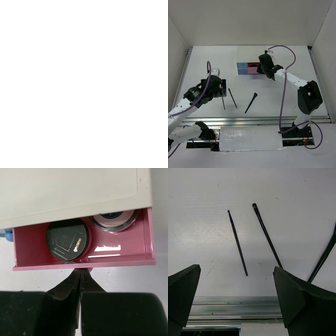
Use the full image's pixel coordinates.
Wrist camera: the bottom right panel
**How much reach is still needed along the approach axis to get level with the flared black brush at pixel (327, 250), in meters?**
Roughly 0.134 meters ahead of the tips.

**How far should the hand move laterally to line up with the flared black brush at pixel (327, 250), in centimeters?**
Estimate: 21.3 centimeters to the right.

